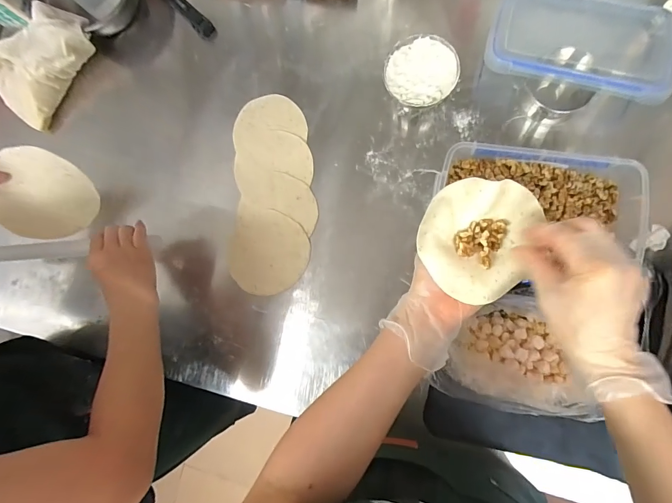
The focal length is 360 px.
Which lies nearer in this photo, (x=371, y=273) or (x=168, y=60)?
(x=371, y=273)

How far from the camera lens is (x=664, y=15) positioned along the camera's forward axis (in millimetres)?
508

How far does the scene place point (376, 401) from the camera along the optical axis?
1.112ft

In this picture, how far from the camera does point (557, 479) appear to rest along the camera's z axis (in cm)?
84.9

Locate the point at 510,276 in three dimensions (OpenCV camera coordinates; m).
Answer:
(0.182, 0.026, 0.362)

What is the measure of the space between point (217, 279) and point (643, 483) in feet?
2.15

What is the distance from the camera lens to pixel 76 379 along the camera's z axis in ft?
1.71

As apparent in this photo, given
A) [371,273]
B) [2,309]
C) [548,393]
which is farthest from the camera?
[2,309]

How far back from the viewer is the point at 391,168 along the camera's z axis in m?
0.57

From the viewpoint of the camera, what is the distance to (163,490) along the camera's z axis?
1.35 m

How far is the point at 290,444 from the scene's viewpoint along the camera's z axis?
0.34 m

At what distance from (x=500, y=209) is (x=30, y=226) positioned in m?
0.73

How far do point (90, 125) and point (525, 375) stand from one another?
34.10 inches

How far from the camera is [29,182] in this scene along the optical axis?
1.862ft

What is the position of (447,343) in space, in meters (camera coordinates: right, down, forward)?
(0.112, 0.092, 0.355)

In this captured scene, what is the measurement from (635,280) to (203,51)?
28.37 inches

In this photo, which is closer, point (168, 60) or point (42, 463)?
point (42, 463)

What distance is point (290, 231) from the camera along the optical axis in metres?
0.59

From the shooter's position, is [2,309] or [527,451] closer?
[527,451]

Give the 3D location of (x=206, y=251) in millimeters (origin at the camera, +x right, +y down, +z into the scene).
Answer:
(-251, -2, 716)

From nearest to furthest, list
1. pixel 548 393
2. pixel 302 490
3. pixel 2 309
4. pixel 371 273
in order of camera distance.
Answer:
pixel 302 490
pixel 548 393
pixel 371 273
pixel 2 309

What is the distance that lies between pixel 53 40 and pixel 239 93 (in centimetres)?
31.8

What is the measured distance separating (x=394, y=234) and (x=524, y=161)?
0.699ft
